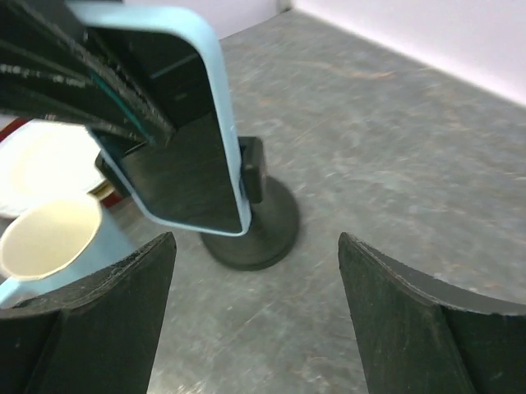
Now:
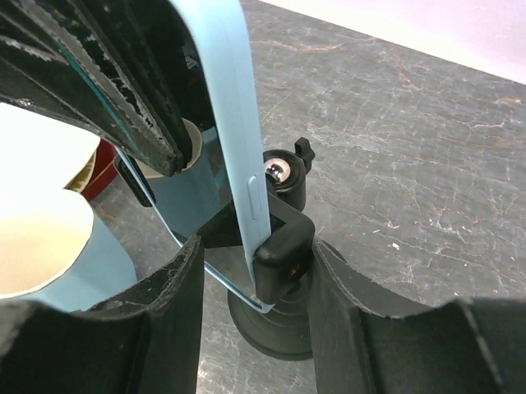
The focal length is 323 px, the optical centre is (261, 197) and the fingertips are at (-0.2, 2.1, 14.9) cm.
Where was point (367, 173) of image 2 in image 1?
[382, 213]
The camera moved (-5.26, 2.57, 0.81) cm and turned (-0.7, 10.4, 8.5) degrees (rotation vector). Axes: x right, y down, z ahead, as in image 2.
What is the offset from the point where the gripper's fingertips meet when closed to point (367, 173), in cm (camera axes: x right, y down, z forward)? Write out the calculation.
Same point in image 1: (382, 213)
Lens distortion: small
Corrected for the turn = (382, 213) rotated by (0.7, -10.4, -8.5) degrees = (320, 195)
Disparity in x = 320 - 367 = -47 px
Pixels from centre = 320 - 261 = 59 px
Depth = (focal length * move right - pixels from centre * move ahead) / disparity = (323 * (-5.26) - 59 * 0.81) / (-47) = (-1698.98 - 47.79) / (-47) = -1746.77 / (-47) = 37.2 cm
Right of the camera = (x - centre x) * depth / focal length = (367 - 261) * 37.2 / 323 = 12.2 cm
Down from the camera = (y - centre y) * depth / focal length = (173 - 197) * 37.2 / 323 = -2.8 cm
From the fingertips = (right, down, depth) - fingertips = (12.2, -2.8, 37.2) - (-0.2, 2.1, 14.9) = (12.4, -4.9, 22.3) cm
If I closed now, would that point be between the fingertips? no
